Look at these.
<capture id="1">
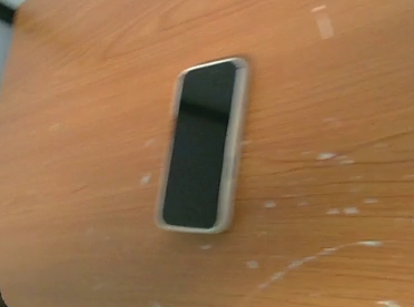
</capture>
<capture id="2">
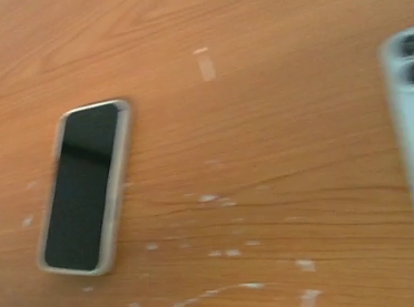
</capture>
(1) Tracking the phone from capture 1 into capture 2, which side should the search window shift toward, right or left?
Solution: Left.
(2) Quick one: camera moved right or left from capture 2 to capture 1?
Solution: Left.
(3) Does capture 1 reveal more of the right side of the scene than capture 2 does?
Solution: No.
